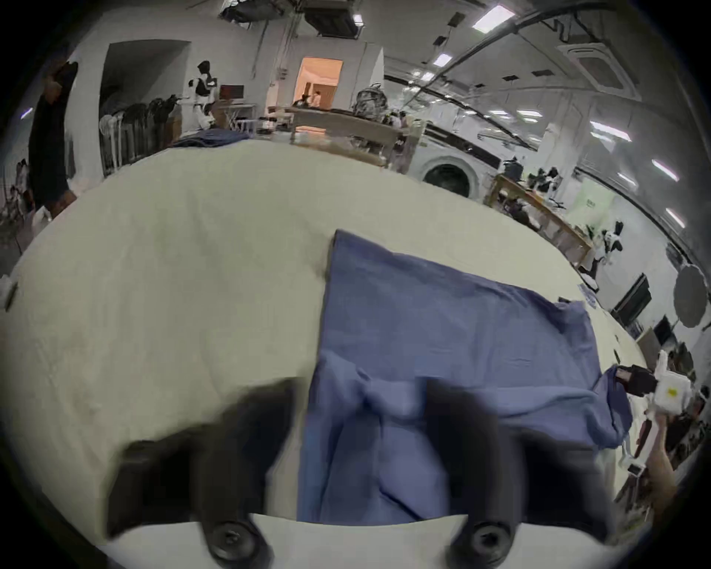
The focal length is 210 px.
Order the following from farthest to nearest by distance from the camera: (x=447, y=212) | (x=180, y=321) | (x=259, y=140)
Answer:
1. (x=259, y=140)
2. (x=447, y=212)
3. (x=180, y=321)

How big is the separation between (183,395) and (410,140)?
5.089 ft

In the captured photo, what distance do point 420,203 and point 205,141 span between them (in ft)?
2.421

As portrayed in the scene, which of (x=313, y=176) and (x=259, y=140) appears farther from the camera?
(x=259, y=140)

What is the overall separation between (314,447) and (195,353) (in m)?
0.118

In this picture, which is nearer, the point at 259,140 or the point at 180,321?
the point at 180,321

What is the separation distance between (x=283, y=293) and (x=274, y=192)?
245mm

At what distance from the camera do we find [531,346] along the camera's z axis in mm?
237

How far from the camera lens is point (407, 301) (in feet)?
0.747

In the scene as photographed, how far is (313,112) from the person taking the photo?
3.370 feet

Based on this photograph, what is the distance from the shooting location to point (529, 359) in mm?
218

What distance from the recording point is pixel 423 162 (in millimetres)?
1153

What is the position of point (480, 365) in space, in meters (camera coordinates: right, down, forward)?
(0.136, 0.088, 0.194)

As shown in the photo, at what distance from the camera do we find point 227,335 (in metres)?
0.154

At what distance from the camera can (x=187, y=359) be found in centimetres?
12.8

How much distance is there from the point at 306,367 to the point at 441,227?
418 mm

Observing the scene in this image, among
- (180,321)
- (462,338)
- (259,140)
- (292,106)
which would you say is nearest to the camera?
(180,321)

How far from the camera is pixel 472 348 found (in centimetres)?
20.8

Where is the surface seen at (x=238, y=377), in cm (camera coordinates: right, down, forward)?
(-8.9, 7.0, 13.5)

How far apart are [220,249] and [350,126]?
133.7cm

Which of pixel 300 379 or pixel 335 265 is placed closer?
pixel 300 379

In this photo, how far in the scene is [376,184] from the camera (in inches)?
21.22

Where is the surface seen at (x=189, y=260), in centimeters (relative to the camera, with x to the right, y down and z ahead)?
(-18.9, -2.8, 19.1)
